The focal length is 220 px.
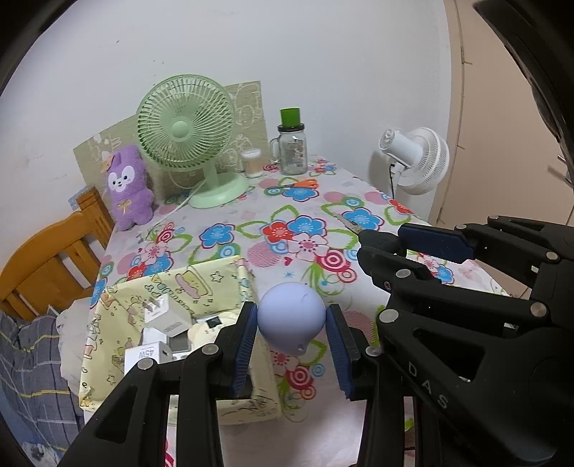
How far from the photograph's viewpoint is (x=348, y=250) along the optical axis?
35.4 cm

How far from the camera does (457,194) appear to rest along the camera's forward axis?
995 millimetres

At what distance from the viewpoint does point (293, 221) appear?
16.96 inches

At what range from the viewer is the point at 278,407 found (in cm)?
15.5

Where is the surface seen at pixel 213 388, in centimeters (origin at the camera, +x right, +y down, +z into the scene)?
(-2.7, 4.9, 6.5)

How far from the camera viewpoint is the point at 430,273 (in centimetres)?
8.5

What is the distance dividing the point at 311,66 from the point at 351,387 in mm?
780

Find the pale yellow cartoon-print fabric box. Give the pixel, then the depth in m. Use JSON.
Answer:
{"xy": [201, 287], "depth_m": 0.235}

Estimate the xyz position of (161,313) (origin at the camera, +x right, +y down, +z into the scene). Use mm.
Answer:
(-136, 67, 202)

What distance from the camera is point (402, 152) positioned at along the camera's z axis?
669 millimetres

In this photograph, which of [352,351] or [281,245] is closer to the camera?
[352,351]

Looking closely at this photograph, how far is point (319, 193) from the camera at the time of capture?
1.652 feet

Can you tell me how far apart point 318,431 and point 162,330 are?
0.680 ft

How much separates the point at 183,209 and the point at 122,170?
216mm

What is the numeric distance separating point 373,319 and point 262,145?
1.967ft

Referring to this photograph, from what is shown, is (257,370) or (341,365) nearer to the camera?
(341,365)

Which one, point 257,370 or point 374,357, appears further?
point 257,370

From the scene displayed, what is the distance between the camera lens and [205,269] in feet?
0.736
